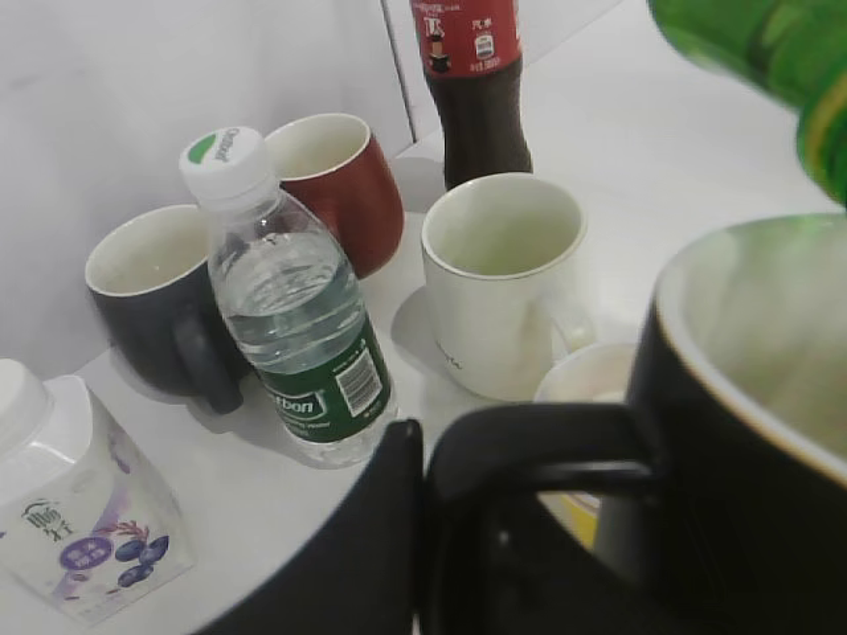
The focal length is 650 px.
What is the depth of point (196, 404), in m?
0.379
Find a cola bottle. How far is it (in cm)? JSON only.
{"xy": [477, 80], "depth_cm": 37.2}
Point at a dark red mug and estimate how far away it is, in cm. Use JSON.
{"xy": [338, 172], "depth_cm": 38.4}
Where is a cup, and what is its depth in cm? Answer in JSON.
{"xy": [741, 437], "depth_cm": 7.3}
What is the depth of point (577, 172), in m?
0.475
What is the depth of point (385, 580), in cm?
7.0
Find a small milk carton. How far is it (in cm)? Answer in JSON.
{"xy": [73, 503], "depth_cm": 25.1}
